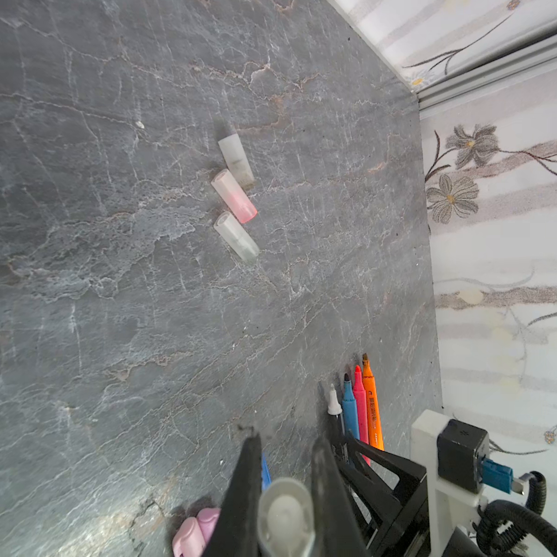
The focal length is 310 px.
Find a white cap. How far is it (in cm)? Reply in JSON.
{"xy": [285, 510], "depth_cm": 6.5}
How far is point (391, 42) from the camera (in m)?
0.519
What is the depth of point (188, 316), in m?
0.199
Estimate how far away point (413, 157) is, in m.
0.574
